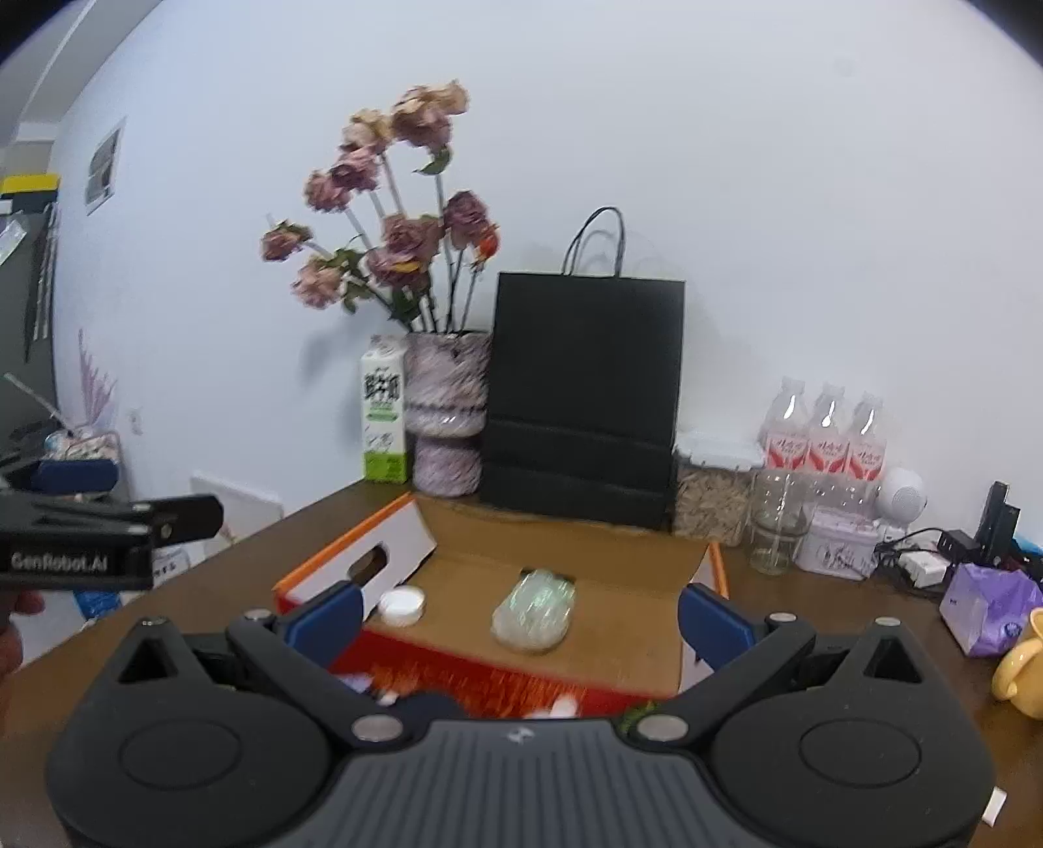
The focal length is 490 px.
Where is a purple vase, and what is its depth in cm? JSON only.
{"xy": [447, 369], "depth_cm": 65.5}
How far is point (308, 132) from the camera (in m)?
0.757
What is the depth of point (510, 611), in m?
0.382
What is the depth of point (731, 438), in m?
0.650
